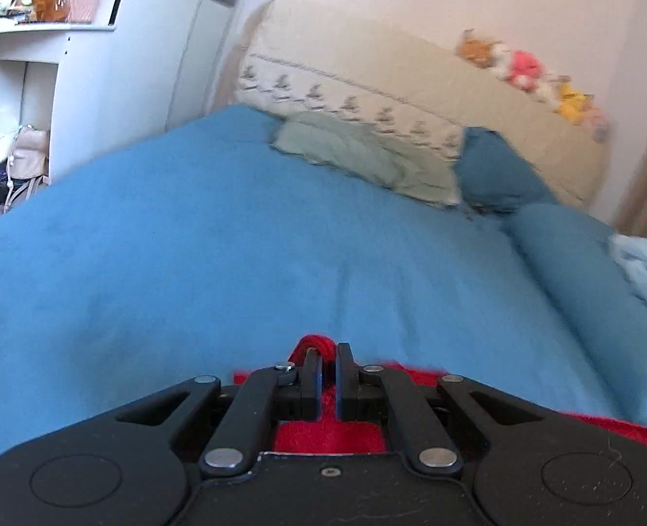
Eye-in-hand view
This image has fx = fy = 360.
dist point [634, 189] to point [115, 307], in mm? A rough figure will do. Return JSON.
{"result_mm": 1693}
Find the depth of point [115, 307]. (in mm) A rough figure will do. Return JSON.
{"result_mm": 395}
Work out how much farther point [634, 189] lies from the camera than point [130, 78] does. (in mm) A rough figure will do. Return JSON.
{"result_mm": 163}
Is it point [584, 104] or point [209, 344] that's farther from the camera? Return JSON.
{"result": "point [584, 104]"}
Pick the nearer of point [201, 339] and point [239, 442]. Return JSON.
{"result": "point [239, 442]"}
